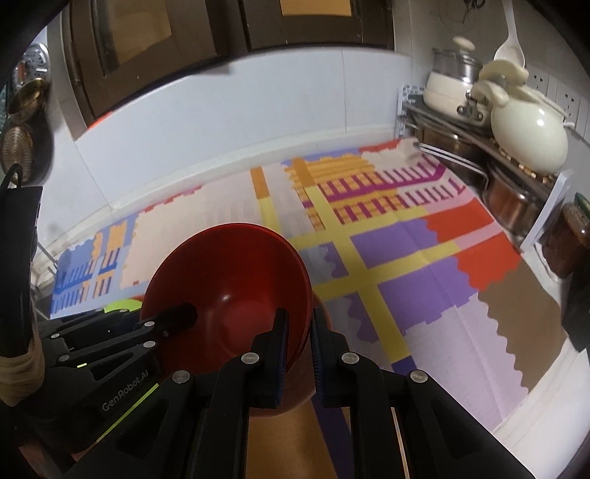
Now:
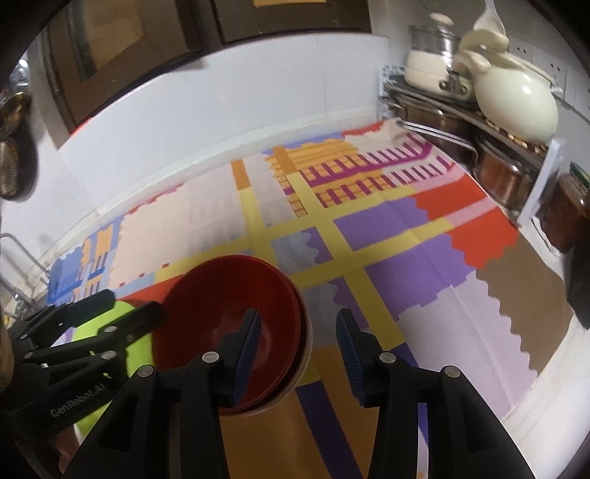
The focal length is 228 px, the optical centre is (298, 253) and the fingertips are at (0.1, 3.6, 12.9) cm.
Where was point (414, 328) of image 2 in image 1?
[420, 343]
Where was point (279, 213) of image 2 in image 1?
[298, 226]
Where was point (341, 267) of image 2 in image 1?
[355, 283]
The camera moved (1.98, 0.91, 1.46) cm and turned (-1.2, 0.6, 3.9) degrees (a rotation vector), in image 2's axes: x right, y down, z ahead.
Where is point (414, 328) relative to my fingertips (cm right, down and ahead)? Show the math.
Match in image 1: (420, 343)
Lens distortion: too large to triangulate
Depth by eye ≈ 19.0 cm
Right of the camera ≈ 11.2 cm
Down from the camera ≈ 7.2 cm
From the fingertips = (right, down, depth) - fingertips = (11.2, 7.2, 19.0) - (0.1, 3.6, 12.9) = (11.1, 3.6, 6.1) cm
Would the fingertips close on that exact spot? no
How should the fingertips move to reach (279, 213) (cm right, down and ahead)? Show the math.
Match in image 1: (298, 226)
Lens distortion: small
With the camera's turn undone = (298, 226) rotated by (1.2, -0.6, -3.9) degrees = (294, 221)
Parallax in x = 294 - 279 = 15 px
Pixels from centre = 294 - 298 = -4 px
Depth = (focal length * move right - pixels from centre * move ahead) / parallax = (228 * 1.98 - (-4) * 1.46) / 15 = (451.44 - (-5.84)) / 15 = 457.28 / 15 = 30.5 cm
Right of the camera = (x - centre x) * depth / focal length = (279 - 298) * 30.5 / 228 = -2.5 cm
Down from the camera = (y - centre y) * depth / focal length = (213 - 253) * 30.5 / 228 = -5.4 cm
From the fingertips = (right, down, depth) - fingertips = (-2.5, -5.4, 30.5) - (0.1, 3.6, 12.9) = (-2.6, -9.0, 17.6) cm
Would the fingertips close on that exact spot? no
